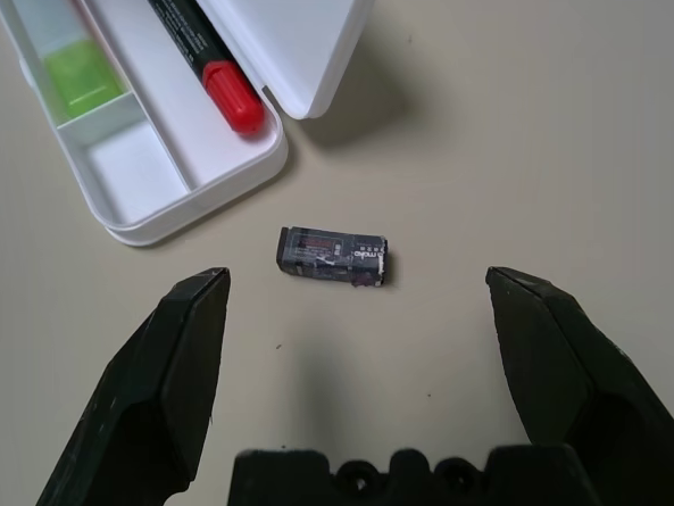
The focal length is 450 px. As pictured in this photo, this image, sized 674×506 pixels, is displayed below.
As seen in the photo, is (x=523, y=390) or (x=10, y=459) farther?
(x=10, y=459)

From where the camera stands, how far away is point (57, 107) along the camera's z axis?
7.73 inches

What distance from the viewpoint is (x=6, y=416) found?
0.520 feet

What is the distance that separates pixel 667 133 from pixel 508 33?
0.087 meters

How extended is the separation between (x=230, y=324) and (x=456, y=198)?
0.353 feet

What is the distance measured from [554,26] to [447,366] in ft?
0.589

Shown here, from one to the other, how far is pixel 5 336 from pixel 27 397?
0.088 ft

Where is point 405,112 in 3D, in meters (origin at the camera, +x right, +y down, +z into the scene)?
(0.032, -0.066, 0.211)

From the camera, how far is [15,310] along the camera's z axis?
17.2cm

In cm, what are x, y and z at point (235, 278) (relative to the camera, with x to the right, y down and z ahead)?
(-4.1, 1.0, 18.0)

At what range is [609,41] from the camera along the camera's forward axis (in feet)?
0.733

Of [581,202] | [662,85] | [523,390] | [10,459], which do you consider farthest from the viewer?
[662,85]

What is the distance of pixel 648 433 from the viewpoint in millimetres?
70

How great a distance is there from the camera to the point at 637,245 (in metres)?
0.186

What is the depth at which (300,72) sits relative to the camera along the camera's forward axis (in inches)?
7.11

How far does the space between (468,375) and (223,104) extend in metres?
0.151

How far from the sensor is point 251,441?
0.521 feet

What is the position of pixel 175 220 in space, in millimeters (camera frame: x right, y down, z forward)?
(-67, -14, 183)

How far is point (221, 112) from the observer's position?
198mm

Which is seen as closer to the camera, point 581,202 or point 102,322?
point 102,322

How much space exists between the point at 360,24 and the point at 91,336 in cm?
15.1

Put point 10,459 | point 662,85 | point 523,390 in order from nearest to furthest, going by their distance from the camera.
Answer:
point 523,390
point 10,459
point 662,85

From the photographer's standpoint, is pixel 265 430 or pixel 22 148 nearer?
pixel 265 430
